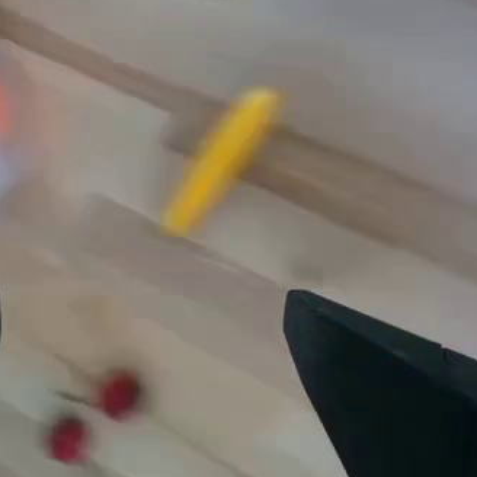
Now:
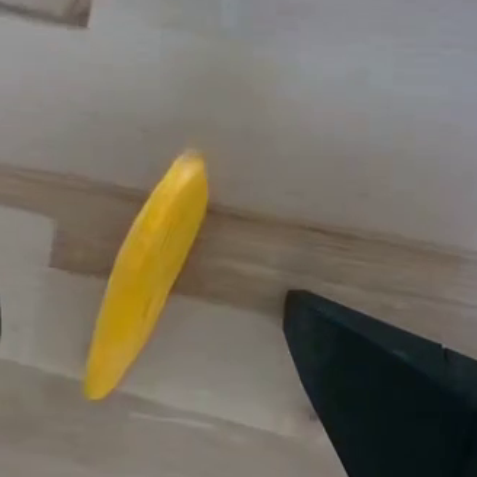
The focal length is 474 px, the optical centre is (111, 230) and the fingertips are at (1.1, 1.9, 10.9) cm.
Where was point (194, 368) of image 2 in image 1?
[238, 231]
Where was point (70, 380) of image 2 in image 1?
[153, 223]
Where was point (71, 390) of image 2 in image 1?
[154, 230]
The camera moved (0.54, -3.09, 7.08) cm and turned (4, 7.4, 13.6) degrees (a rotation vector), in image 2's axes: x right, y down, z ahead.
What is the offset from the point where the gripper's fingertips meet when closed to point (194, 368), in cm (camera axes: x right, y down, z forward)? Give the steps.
In image 1: (238, 231)
Lens distortion: small
With the camera's turn undone = (238, 231) rotated by (-4, -7.4, -13.6) degrees = (175, 241)
Parallax in y = 241 - 368 = -127 px
Pixels from centre = 241 - 230 = 11 px
Depth = (focal length × move down - pixels from centre × move ahead) / parallax = (474 × (-3.09) - 11 × 7.08) / (-127) = (-1464.66 - 77.88) / (-127) = -1542.54 / (-127) = 12.1 cm
Right of the camera = (x - centre x) × depth / focal length = (194 - 111) × 12.1 / 474 = 2.1 cm
Down from the camera = (y - centre y) × depth / focal length = (368 - 230) × 12.1 / 474 = 3.5 cm
Offset = (right, down, depth) - fingertips = (2.1, 3.5, 12.1) - (1.1, 1.9, 10.9) = (1.0, 1.6, 1.2) cm
Between the fingers? no
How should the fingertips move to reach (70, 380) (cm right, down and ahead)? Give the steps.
In image 1: (153, 223)
Lens distortion: small
With the camera's turn undone = (153, 223) rotated by (-4, -7.4, -13.6) degrees = (93, 253)
Parallax in y = 253 - 380 = -127 px
Pixels from centre = 253 - 230 = 23 px
Depth = (focal length × move down - pixels from centre × move ahead) / parallax = (474 × (-3.09) - 23 × 7.08) / (-127) = (-1464.66 - 162.84) / (-127) = -1627.5 / (-127) = 12.8 cm
Right of the camera = (x - centre x) × depth / focal length = (70 - 111) × 12.8 / 474 = -1.1 cm
Down from the camera = (y - centre y) × depth / focal length = (380 - 230) × 12.8 / 474 = 4.1 cm
Offset = (right, down, depth) - fingertips = (-1.1, 4.1, 12.8) - (1.1, 1.9, 10.9) = (-2.2, 2.2, 1.9) cm
Between the fingers? no
